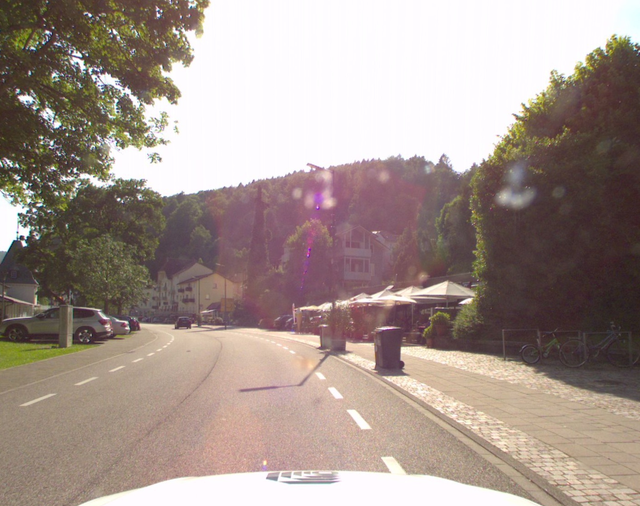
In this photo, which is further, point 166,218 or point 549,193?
point 166,218

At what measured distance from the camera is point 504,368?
10825mm

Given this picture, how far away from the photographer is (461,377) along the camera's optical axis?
9.62m

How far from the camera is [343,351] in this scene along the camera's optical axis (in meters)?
16.1

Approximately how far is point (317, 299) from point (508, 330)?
127ft

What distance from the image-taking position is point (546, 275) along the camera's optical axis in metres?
14.2

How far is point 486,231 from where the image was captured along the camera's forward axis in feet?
52.3

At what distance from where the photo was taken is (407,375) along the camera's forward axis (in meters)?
9.89

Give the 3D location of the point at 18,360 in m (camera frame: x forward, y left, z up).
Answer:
(12.43, 9.04, -3.16)

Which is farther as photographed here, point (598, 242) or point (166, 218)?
point (166, 218)

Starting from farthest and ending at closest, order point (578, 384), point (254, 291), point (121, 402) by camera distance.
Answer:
point (254, 291)
point (578, 384)
point (121, 402)

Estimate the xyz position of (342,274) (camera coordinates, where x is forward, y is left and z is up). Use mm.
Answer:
(60632, -2867, -3148)

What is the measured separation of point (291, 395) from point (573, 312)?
35.0 feet

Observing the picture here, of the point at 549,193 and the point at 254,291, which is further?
the point at 254,291

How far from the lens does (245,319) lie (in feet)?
210

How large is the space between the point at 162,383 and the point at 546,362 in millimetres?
9956

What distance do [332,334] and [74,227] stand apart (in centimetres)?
4574

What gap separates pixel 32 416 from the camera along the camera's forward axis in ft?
19.7

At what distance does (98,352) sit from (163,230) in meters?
45.7

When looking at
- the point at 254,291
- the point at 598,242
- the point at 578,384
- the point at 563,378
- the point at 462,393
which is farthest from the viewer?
the point at 254,291

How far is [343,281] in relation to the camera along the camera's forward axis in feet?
198

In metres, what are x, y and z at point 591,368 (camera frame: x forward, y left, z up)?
(10.44, -6.29, -2.69)

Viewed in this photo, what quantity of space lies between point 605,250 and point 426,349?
6.52 m
